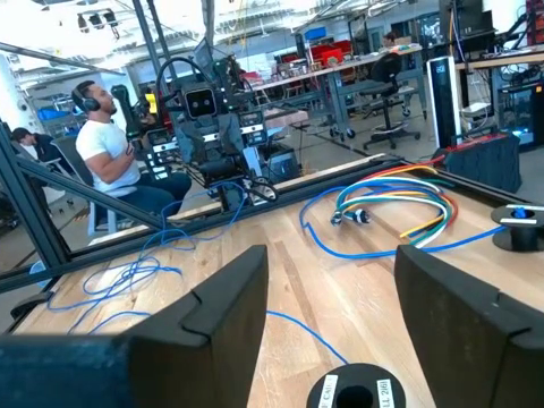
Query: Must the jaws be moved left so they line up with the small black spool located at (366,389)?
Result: No
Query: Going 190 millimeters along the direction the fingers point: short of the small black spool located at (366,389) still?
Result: No
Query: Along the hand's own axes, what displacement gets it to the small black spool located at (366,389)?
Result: 37 millimeters right, 160 millimeters down and 97 millimeters forward
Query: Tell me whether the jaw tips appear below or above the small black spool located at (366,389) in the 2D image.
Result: Above
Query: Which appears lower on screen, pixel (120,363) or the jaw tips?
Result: Pixel (120,363)
